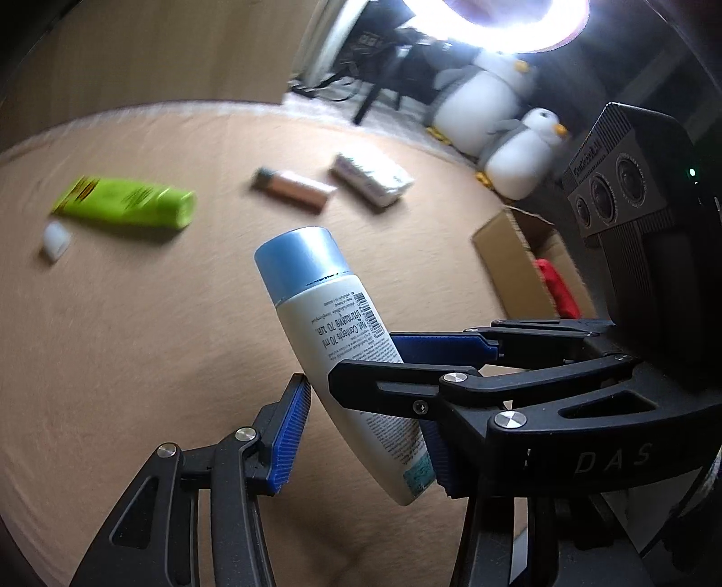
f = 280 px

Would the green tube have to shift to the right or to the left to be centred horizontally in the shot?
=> Right
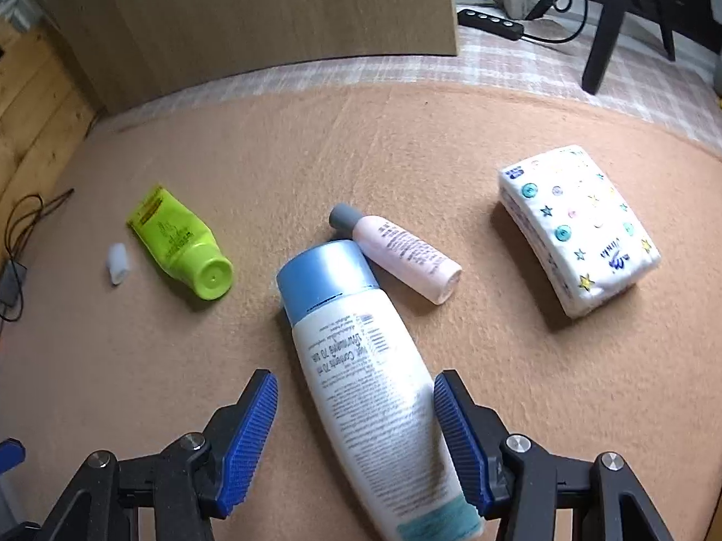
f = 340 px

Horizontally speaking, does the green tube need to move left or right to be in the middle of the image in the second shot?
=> Right
